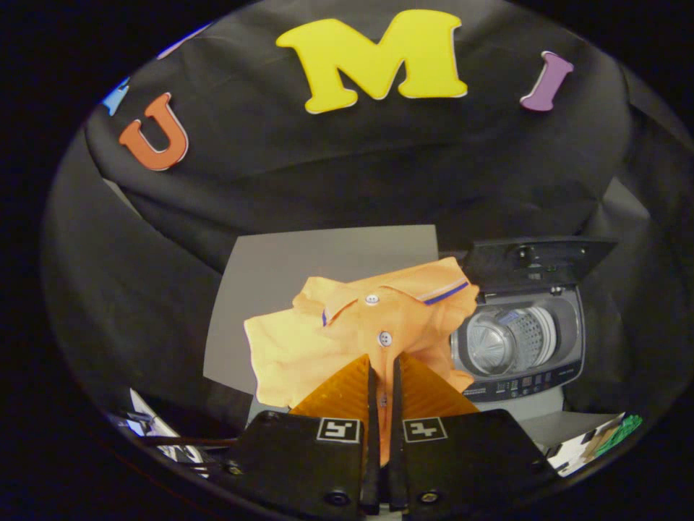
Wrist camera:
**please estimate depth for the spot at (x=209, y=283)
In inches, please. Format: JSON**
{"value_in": 37.2}

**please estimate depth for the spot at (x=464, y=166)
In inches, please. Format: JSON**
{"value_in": 18.5}

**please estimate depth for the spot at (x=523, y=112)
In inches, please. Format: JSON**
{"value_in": 10.9}

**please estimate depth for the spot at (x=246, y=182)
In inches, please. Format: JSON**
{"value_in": 22.9}

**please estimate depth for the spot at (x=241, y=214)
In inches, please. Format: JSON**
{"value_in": 28.6}

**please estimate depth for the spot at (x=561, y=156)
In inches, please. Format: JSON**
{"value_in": 13.5}

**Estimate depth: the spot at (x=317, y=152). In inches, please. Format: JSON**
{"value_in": 19.0}

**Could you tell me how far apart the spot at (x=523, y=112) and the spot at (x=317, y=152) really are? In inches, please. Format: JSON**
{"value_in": 18.8}

